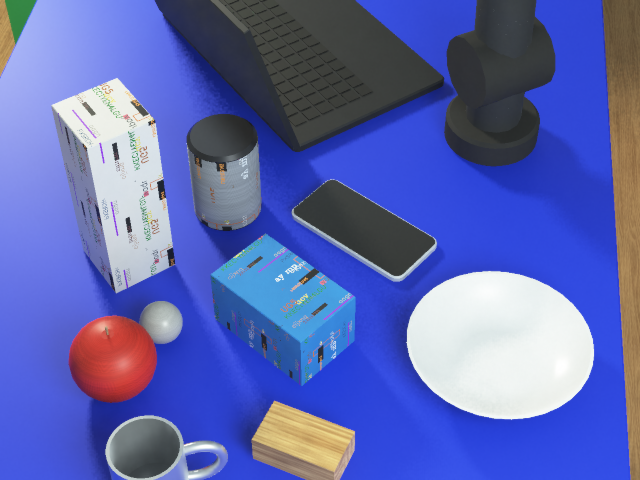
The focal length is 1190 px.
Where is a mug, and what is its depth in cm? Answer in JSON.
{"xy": [157, 452], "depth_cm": 107.7}
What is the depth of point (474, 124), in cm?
135.2
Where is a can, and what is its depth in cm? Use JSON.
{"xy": [224, 171], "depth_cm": 122.2}
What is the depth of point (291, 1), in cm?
155.4
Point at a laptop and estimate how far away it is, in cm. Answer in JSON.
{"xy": [305, 61], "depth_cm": 147.0}
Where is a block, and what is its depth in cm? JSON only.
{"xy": [303, 444], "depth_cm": 106.9}
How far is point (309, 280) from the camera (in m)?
1.153
